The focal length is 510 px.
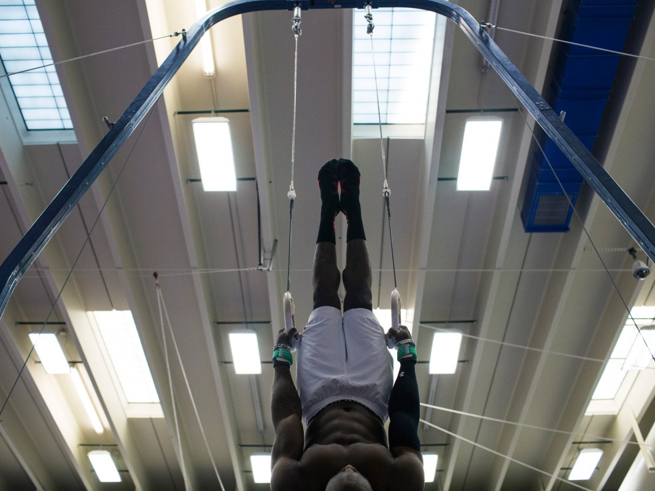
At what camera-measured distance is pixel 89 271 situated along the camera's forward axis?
24.9 ft

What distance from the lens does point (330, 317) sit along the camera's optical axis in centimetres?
413

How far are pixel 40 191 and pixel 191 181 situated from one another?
2.08m

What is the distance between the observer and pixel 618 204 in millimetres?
2798

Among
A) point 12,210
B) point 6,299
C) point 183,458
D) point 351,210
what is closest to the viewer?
point 6,299

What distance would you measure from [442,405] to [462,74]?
5.96m

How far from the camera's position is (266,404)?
926 centimetres

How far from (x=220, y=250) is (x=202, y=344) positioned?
63.9 inches

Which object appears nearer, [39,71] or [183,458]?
[39,71]

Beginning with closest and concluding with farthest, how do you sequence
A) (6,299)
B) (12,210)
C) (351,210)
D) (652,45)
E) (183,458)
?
(6,299) → (351,210) → (652,45) → (12,210) → (183,458)

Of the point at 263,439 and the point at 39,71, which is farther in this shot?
the point at 263,439

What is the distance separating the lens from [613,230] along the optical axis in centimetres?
713

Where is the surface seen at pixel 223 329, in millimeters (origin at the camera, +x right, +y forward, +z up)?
(-1701, 8221, -1365)

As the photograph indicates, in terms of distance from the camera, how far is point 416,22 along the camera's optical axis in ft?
20.7

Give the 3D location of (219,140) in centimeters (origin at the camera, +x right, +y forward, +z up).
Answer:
(-133, 622, 130)

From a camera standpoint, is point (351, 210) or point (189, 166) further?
point (189, 166)

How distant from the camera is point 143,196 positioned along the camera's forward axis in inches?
276

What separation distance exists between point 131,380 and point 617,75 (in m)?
8.75

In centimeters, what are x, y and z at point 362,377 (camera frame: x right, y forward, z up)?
(26, 379, -98)

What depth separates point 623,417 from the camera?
29.2 ft

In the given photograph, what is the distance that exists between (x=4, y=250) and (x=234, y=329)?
362 centimetres

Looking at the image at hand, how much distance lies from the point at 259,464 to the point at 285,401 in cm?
706

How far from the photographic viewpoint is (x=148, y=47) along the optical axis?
5.74 m
